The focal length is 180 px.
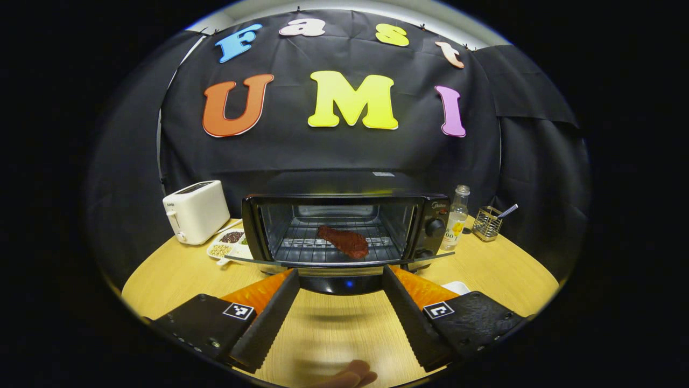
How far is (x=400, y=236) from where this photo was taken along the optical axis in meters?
0.295

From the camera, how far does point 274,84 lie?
461 mm

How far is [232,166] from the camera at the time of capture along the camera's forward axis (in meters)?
0.511

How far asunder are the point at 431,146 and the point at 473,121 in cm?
32.0

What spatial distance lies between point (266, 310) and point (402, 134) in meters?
0.645

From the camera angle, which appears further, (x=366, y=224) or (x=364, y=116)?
(x=364, y=116)

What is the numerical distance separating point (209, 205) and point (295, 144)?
35.0cm

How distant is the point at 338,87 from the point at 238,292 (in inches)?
26.40

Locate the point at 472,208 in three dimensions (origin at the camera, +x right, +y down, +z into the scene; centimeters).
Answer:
(65.7, 5.9, 68.5)

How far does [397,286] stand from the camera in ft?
0.337

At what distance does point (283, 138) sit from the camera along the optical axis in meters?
0.518

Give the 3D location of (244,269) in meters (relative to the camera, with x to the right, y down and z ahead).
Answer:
(-0.208, 0.171, 0.295)

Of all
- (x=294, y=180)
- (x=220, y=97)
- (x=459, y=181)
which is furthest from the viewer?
(x=459, y=181)

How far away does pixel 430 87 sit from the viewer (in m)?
0.510

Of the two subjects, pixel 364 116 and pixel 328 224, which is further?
pixel 364 116

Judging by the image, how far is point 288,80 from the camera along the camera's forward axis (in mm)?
466

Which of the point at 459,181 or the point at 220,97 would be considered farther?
the point at 459,181

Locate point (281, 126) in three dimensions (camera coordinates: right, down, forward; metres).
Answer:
(-0.204, -0.273, 0.508)

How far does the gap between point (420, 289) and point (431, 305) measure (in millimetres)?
29

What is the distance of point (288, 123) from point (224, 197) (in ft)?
1.168

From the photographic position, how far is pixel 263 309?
7.1 cm

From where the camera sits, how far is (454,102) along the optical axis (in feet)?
1.684

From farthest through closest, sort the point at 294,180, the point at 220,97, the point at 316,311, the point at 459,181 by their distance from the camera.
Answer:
1. the point at 459,181
2. the point at 220,97
3. the point at 294,180
4. the point at 316,311
